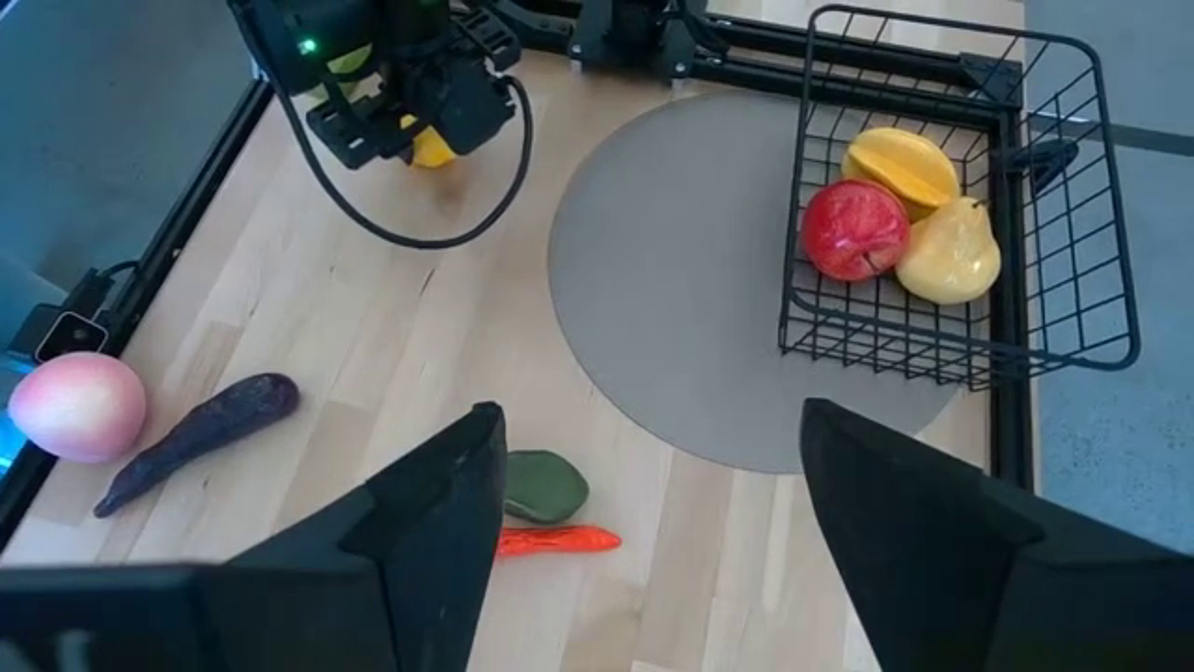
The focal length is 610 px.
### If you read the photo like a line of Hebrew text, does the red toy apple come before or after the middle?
before

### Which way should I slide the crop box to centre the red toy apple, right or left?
right

